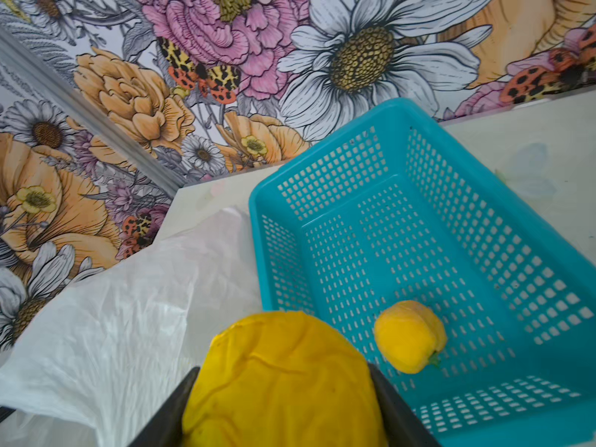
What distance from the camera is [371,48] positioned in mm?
391

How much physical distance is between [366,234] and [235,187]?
372 millimetres

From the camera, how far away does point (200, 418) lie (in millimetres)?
62

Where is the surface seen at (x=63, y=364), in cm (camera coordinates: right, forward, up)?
(-19.0, 18.6, -10.6)

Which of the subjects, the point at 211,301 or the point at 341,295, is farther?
the point at 341,295

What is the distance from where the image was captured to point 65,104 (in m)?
0.575

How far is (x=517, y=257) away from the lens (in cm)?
23.4

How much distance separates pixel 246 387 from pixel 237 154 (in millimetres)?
634

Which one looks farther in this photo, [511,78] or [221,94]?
[221,94]

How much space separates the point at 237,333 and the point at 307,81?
459 mm

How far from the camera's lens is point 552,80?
382 mm

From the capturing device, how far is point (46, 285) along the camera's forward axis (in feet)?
1.710

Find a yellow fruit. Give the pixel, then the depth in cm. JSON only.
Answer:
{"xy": [281, 379], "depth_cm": 6.7}

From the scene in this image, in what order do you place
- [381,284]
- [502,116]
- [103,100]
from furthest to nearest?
[103,100]
[502,116]
[381,284]

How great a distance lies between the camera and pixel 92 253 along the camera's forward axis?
0.603 metres

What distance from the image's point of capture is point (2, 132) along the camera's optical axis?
0.487 metres

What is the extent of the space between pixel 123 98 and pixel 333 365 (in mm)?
720

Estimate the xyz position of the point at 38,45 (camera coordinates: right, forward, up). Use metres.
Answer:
(-0.531, 0.500, 0.341)
